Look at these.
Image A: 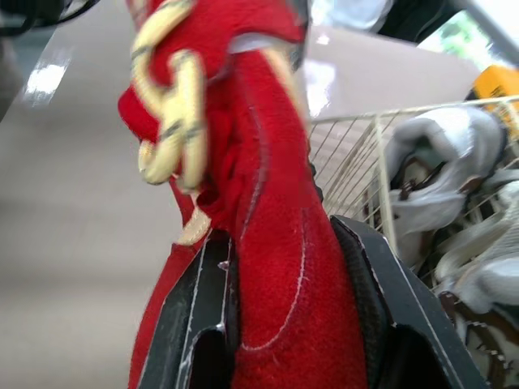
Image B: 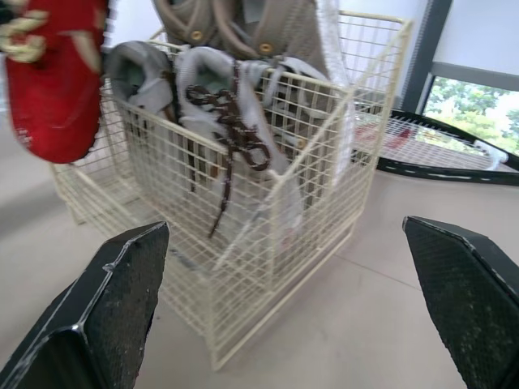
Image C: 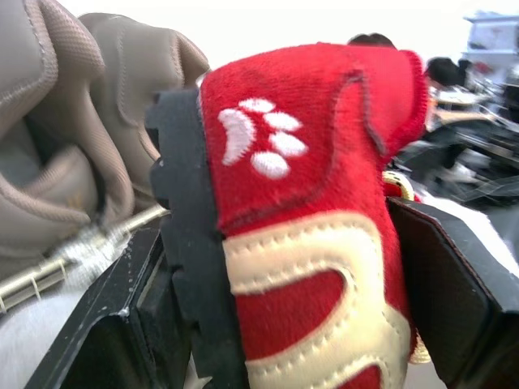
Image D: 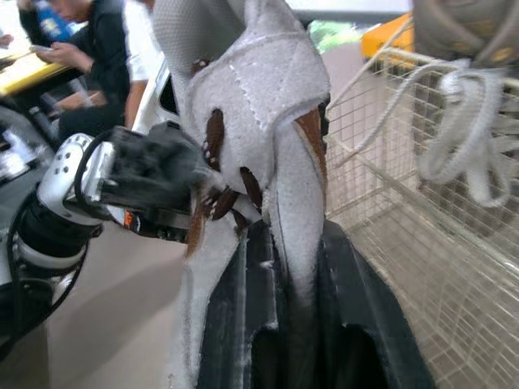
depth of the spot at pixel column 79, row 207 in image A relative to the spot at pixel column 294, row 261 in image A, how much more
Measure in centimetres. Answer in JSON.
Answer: {"answer_cm": 21.2}
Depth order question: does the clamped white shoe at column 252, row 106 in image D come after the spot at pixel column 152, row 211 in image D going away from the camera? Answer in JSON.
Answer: {"answer": false}
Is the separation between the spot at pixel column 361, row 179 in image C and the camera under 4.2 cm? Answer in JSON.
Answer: {"answer": false}
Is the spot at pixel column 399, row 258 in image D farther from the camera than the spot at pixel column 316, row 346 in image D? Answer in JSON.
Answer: {"answer": true}
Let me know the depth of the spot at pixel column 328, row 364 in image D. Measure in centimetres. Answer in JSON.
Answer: {"answer_cm": 6.2}
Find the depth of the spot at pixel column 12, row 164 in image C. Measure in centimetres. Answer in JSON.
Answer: {"answer_cm": 12.9}
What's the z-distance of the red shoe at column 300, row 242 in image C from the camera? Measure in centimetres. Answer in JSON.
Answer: {"answer_cm": 6.1}
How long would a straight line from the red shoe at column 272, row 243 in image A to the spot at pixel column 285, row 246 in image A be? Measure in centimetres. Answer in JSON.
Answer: {"answer_cm": 0.3}
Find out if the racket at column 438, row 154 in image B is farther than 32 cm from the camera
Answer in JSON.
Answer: {"answer": true}
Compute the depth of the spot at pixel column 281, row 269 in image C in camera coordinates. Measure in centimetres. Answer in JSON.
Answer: {"answer_cm": 6.2}
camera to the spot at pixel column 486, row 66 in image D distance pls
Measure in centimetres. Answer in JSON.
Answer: {"answer_cm": 17.9}
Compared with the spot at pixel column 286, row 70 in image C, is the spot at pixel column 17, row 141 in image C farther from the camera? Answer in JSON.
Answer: {"answer": true}
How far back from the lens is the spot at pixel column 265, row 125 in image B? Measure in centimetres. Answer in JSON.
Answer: {"answer_cm": 20.4}
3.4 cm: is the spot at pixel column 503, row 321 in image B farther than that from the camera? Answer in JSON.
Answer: {"answer": true}
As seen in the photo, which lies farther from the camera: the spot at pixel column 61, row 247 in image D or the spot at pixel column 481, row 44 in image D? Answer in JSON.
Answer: {"answer": "spot at pixel column 61, row 247 in image D"}
